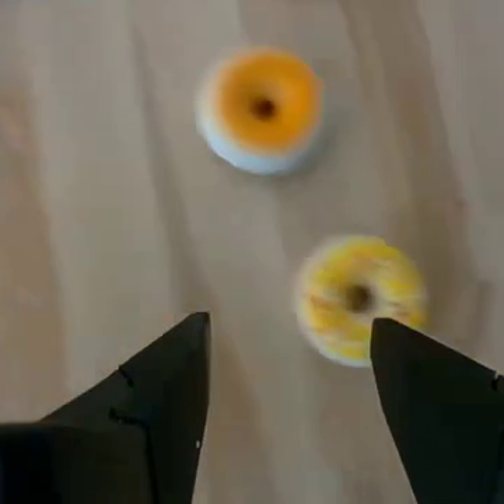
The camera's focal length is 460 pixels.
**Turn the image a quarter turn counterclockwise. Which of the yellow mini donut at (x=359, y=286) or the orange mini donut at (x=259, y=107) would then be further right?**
the yellow mini donut

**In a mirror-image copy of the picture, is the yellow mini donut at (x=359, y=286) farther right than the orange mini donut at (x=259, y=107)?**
no

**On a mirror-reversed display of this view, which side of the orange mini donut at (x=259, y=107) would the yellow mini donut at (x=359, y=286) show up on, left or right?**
left

